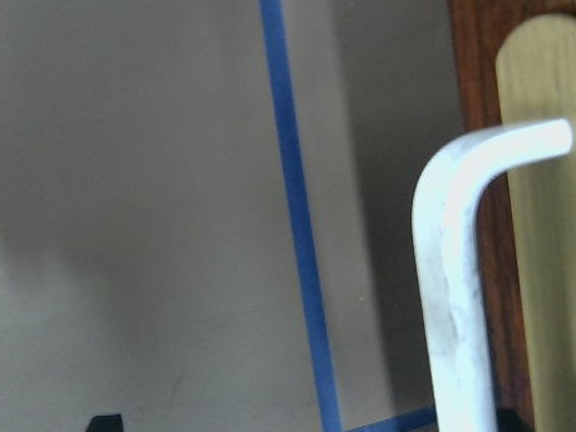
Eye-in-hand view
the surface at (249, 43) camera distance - 25.0 cm
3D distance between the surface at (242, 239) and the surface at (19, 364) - 10.6 cm
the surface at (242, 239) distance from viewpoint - 25.8 cm
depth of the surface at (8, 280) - 22.6 cm
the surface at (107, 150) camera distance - 23.4 cm
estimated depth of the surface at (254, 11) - 24.9 cm
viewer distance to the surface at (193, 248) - 25.0 cm
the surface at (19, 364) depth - 23.1 cm
